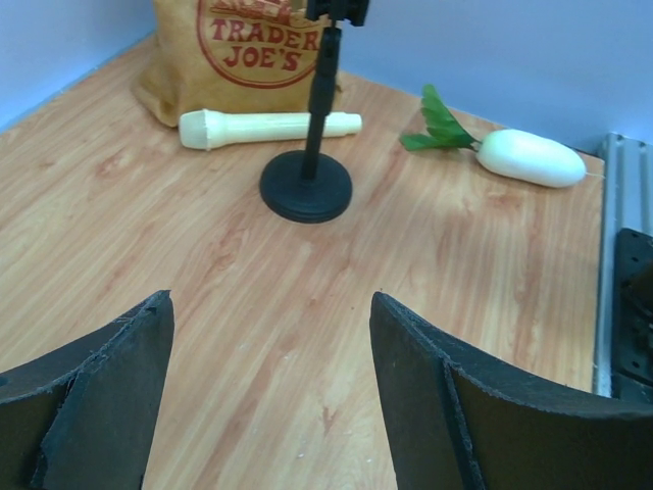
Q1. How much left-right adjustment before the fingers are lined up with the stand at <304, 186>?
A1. 3.4 cm to the right.

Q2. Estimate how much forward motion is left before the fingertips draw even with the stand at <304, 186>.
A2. Approximately 29.3 cm.

